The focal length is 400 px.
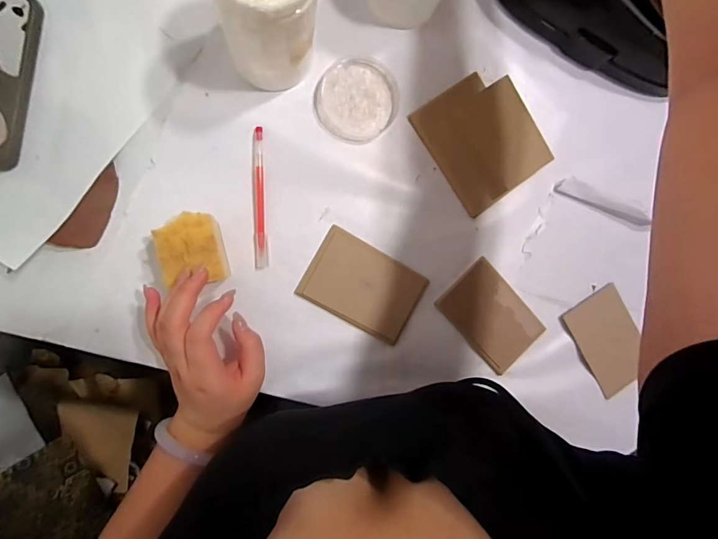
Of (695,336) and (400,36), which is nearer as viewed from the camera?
(695,336)

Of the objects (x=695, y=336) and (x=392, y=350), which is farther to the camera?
(x=392, y=350)

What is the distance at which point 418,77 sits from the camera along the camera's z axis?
438 mm

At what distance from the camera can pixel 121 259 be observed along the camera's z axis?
0.40 m

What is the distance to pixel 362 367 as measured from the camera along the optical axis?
44.4 centimetres

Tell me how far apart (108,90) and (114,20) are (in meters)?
0.07

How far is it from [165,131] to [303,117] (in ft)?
0.45

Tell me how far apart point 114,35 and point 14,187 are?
173mm

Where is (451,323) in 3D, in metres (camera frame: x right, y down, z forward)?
(0.107, 0.062, 0.458)

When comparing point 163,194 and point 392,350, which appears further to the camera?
point 392,350

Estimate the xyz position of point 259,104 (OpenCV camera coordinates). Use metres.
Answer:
(-0.102, -0.170, 0.407)

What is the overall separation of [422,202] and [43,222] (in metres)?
0.38

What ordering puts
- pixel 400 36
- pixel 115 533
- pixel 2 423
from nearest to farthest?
pixel 115 533
pixel 400 36
pixel 2 423

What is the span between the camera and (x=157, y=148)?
395 millimetres

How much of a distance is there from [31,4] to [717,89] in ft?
1.77

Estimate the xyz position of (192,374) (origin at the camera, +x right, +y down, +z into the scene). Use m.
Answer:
(-0.144, 0.091, 0.342)

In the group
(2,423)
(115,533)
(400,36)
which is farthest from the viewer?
(2,423)

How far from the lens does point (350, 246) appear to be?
423 millimetres

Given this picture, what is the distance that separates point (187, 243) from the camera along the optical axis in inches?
14.39

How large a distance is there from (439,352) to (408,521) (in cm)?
23.3

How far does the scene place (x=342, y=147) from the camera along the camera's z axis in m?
0.43

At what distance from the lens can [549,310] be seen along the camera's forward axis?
1.559ft

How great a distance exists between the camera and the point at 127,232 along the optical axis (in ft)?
1.29
